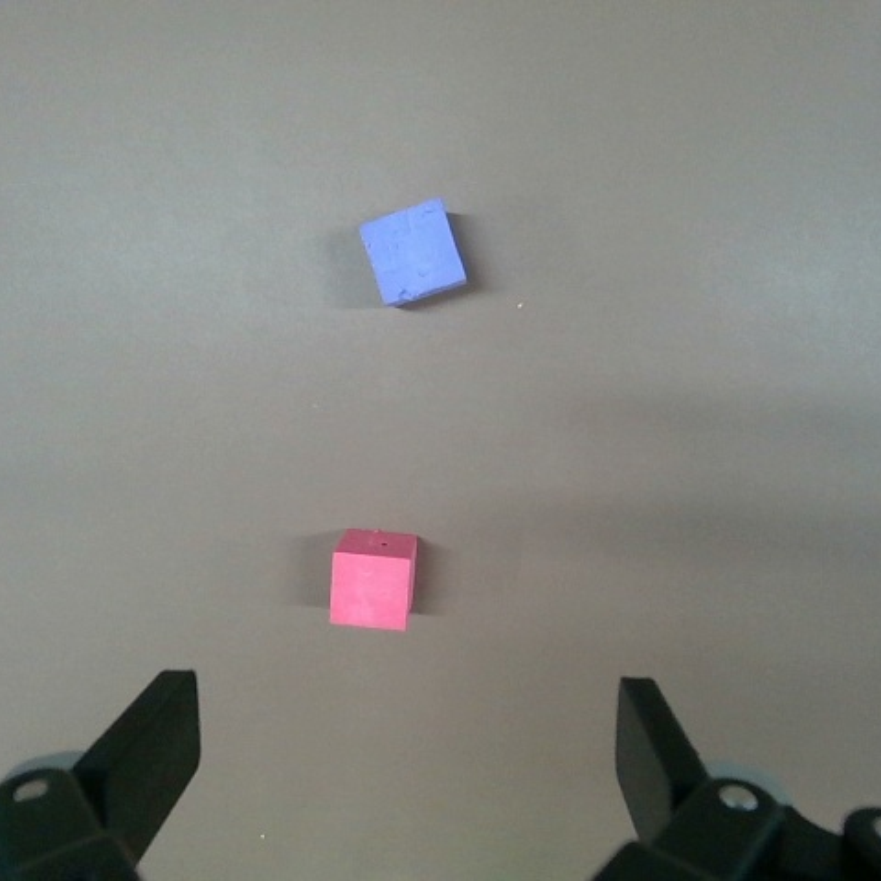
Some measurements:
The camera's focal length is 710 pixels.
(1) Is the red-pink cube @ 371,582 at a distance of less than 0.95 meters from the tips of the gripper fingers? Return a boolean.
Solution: True
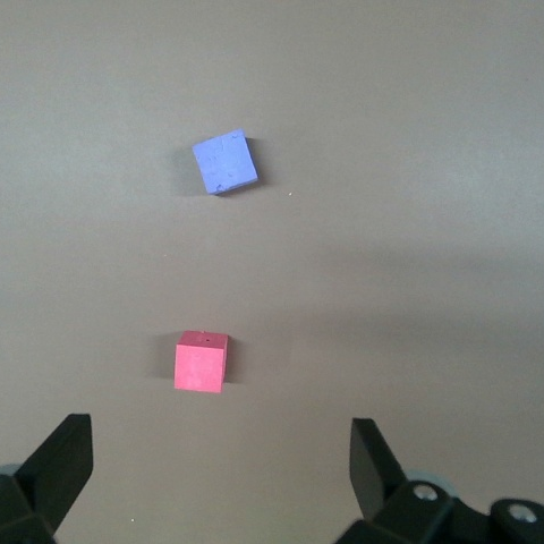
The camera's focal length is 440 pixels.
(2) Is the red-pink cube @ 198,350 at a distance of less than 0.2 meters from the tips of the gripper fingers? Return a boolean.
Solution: False
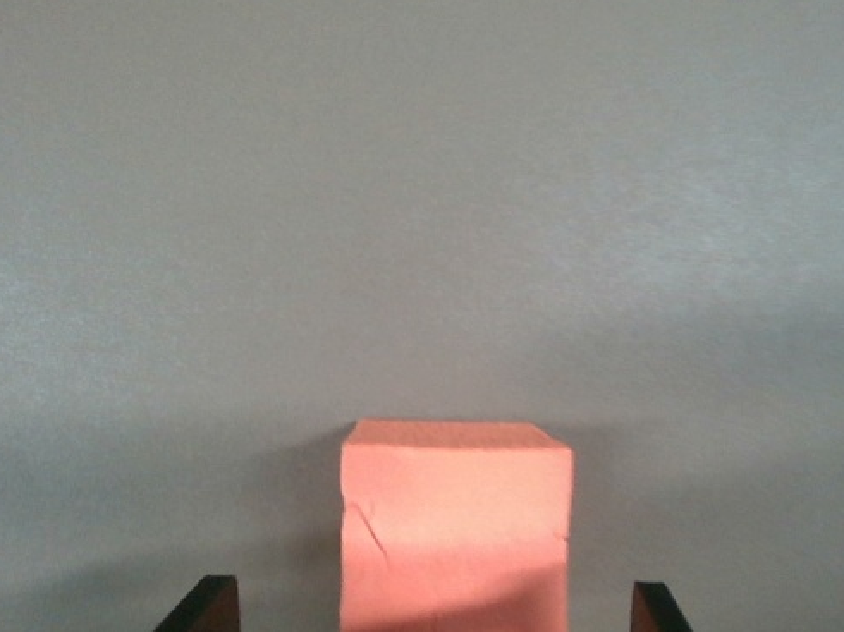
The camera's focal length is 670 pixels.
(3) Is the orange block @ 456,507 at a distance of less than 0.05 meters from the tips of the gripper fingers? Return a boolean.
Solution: True
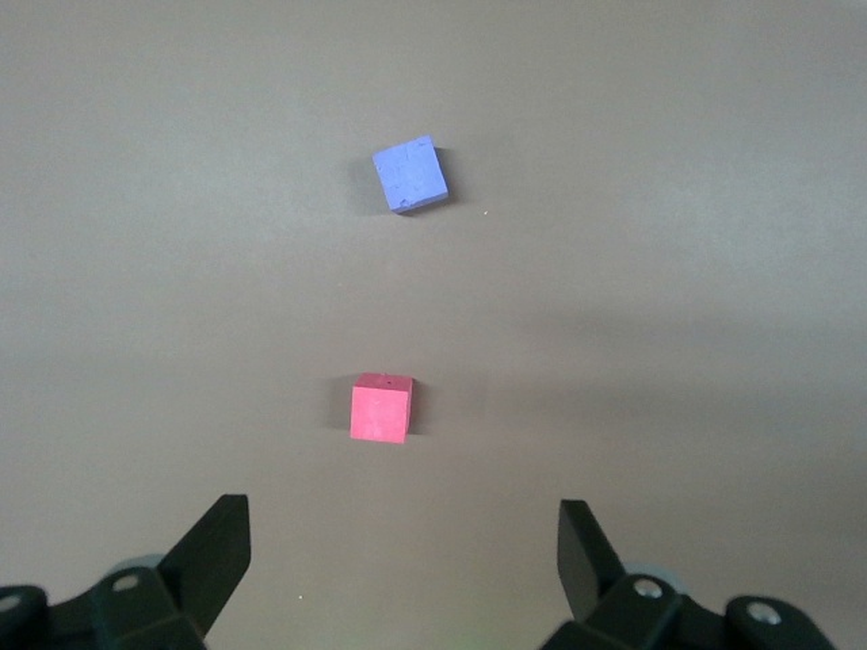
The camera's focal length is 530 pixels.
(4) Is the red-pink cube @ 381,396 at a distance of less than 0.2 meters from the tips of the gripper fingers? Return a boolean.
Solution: False
